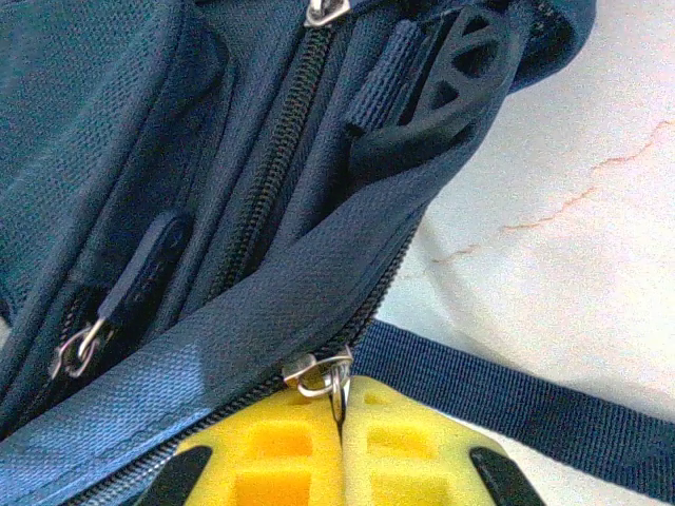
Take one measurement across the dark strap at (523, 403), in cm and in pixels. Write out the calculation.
True size ≈ 2.2 cm
Opposite edges: (512, 438), (533, 376)
Size in pixels = √((533 - 512)² + (438 - 376)²) = 65 px
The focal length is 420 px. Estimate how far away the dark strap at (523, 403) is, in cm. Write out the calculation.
Depth = focal length × true size / size in pixels = 420 × 2.2 / 65 = 14.2 cm
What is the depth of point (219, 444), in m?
0.064
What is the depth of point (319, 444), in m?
0.065
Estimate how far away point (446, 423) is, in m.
0.071
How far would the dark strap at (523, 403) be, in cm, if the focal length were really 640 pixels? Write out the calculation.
Depth = focal length × true size / size in pixels = 640 × 2.2 / 65 = 21.7 cm
